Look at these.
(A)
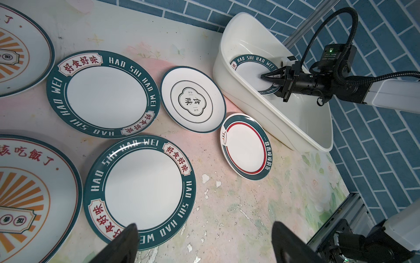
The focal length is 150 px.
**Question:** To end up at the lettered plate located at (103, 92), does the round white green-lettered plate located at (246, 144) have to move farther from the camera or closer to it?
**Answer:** Closer.

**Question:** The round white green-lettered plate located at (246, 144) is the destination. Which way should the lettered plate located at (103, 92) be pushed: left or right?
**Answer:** Right.

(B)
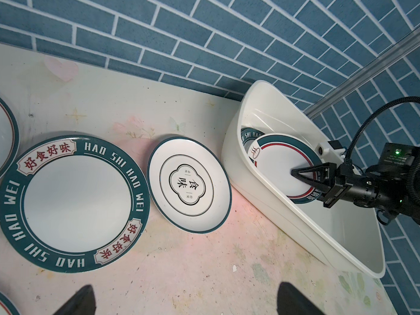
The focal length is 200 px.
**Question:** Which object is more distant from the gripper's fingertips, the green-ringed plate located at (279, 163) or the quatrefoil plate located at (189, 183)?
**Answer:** The green-ringed plate.

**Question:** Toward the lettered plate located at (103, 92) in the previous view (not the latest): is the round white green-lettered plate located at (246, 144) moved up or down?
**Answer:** Up.

